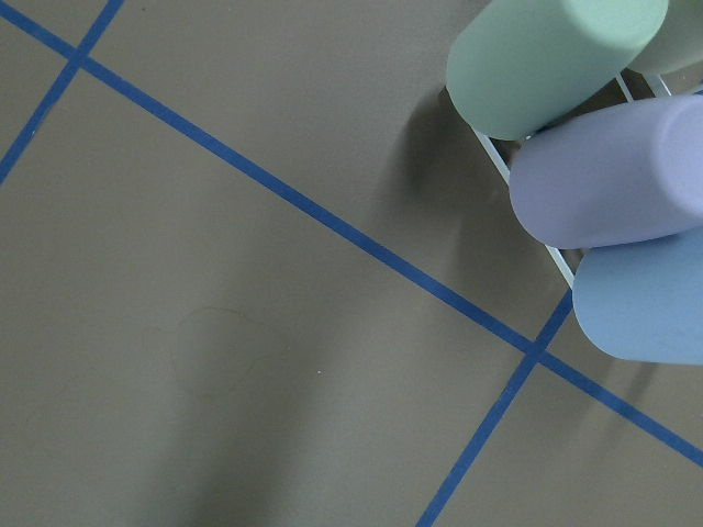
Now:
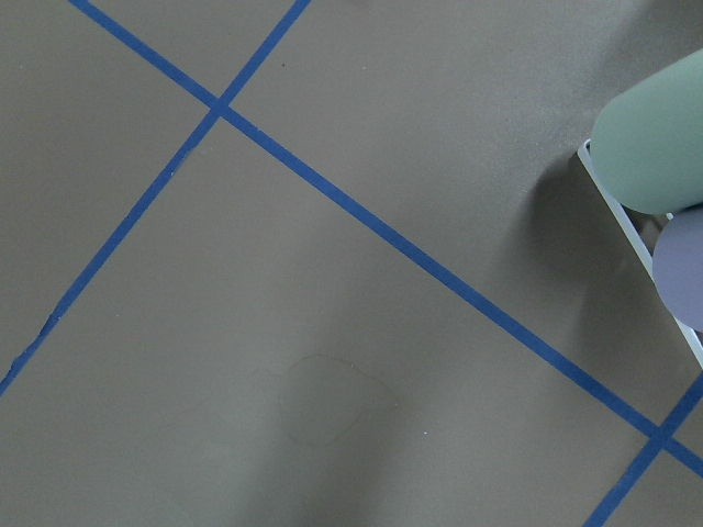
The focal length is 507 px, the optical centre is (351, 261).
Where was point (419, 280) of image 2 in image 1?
[302, 224]
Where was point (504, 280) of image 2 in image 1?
[384, 217]
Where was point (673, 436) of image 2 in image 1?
[547, 349]
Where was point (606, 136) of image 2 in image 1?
[459, 65]
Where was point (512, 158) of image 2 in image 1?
[384, 96]
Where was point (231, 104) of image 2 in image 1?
[90, 54]
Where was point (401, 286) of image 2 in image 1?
[285, 231]
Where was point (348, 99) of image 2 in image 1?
[215, 42]
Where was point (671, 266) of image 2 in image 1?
[523, 187]
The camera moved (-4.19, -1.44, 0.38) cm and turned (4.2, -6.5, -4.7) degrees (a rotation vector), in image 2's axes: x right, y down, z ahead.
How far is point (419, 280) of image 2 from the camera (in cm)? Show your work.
In image 1: (302, 224)
Lens distortion: small
Without the rotation = (302, 224) rotated by (-4.2, 6.5, 4.7) degrees = (361, 260)
Shift in x = 361 - 419 = -58 px
Pixels from centre = 361 - 351 = 10 px
Depth = (focal length * move right - pixels from centre * move ahead) / shift = (507 * (-4.19) - 10 * 0.38) / (-58) = (-2124.33 - 3.8) / (-58) = -2128.13 / (-58) = 36.7 cm
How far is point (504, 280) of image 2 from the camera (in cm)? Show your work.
In image 1: (384, 217)
Lens distortion: small
Without the rotation = (384, 217) rotated by (-4.2, 6.5, 4.7) degrees = (444, 259)
Shift in x = 444 - 504 = -60 px
Pixels from centre = 444 - 351 = 93 px
Depth = (focal length * move right - pixels from centre * move ahead) / shift = (507 * (-4.19) - 93 * 0.38) / (-60) = (-2124.33 - 35.34) / (-60) = -2159.67 / (-60) = 36.0 cm
